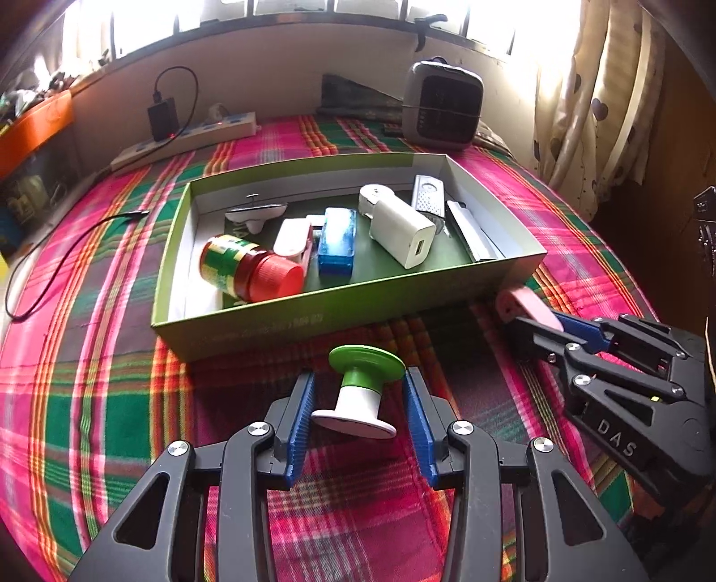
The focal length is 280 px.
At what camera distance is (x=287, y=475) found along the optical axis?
0.213ft

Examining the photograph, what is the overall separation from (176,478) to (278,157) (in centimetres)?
31.5

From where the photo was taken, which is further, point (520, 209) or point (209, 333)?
point (520, 209)

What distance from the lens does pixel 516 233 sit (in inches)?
7.22

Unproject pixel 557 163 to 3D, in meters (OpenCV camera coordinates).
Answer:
(0.409, -0.289, 0.398)

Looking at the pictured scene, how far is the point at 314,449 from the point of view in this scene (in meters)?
0.11

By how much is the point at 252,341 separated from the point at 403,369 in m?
0.07

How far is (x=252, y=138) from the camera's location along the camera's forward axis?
33.1 cm

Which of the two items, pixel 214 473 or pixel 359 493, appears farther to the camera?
pixel 359 493

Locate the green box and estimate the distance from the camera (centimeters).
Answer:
(313, 318), 12.9 centimeters

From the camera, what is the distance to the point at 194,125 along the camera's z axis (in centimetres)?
32.3

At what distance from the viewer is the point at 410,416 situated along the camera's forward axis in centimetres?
10.0

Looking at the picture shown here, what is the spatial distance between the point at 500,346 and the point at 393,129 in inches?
15.02

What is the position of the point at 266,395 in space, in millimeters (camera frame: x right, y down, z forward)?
(-44, 44, 123)

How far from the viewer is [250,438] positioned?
7.2cm

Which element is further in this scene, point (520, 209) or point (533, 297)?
point (520, 209)

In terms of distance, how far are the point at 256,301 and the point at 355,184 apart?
0.503 feet

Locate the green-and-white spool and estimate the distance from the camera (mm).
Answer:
(360, 394), 101 mm

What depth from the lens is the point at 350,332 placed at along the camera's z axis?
0.15 metres
